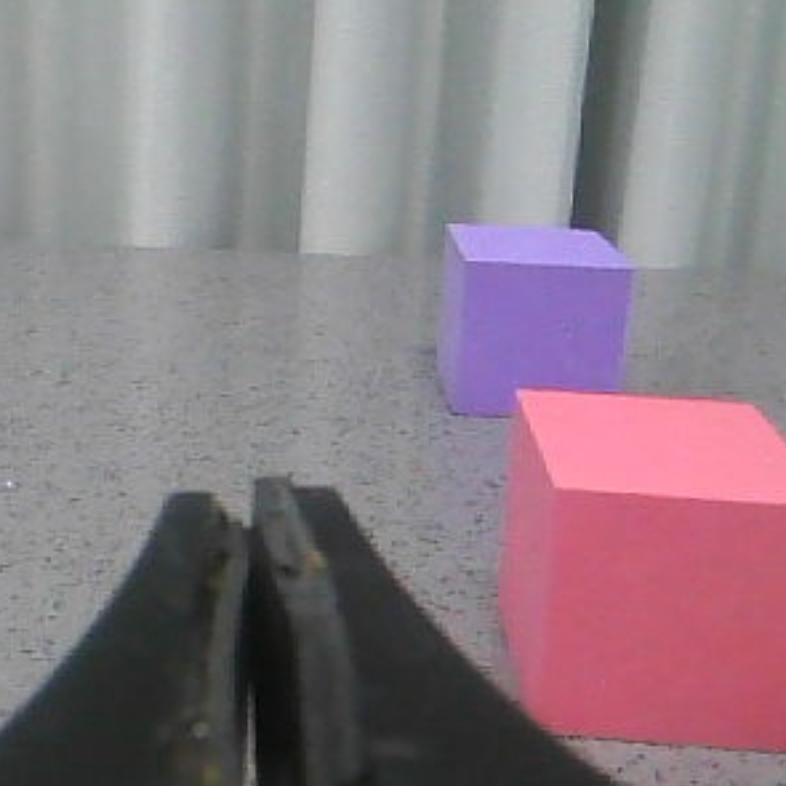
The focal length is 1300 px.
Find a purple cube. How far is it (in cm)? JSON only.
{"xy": [536, 297], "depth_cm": 47.6}
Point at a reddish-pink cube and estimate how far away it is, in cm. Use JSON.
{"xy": [664, 526], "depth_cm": 28.3}
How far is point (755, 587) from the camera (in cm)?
28.5
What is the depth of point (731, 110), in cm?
72.1
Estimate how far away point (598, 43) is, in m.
0.718
